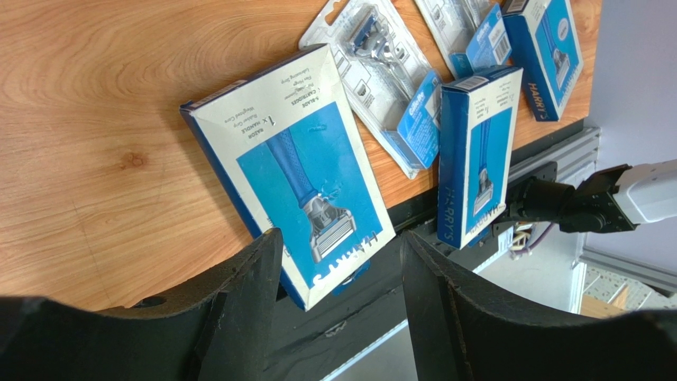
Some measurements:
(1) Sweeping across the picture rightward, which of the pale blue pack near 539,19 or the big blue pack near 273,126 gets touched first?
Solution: the big blue pack
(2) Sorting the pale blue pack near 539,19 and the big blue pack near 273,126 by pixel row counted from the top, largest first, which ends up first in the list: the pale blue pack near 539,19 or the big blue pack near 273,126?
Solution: the big blue pack
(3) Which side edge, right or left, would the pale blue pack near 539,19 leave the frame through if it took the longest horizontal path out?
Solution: left
